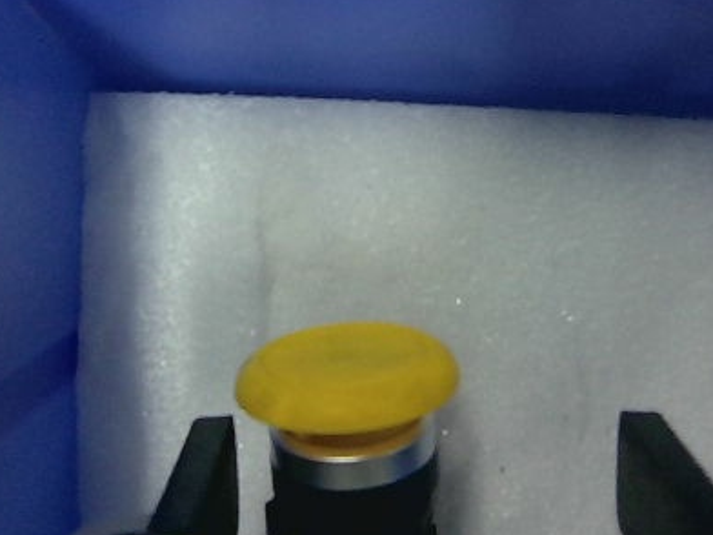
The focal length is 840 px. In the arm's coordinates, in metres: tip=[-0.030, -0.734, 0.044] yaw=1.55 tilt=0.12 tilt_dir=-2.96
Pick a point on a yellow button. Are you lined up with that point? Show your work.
Yellow button: pixel (350, 377)
Where the gripper would land: (423, 455)
Gap right in the picture ≈ -0.012 m
Gap up in the picture ≈ 0.021 m
Picture right, in the arm's axes = (cos(yaw), sin(yaw)) = (cos(1.55), sin(1.55)) = (0.021, 1.000)
Picture up, in the arm's axes = (-sin(yaw), cos(yaw)) = (-1.000, 0.021)
Move = gap right × picture right + gap up × picture up = -0.012 × (0.021, 1.000) + 0.021 × (-1.000, 0.021) = (-0.021, -0.012) m
Target = tip + move = (-0.030, -0.734) + (-0.021, -0.012) = (-0.051, -0.746) m
Length of the move = √((-0.021)² + (-0.012)²) = 0.024 m
Lined up (within 0.02 m)? 0.024 ≥ 0.02, so no
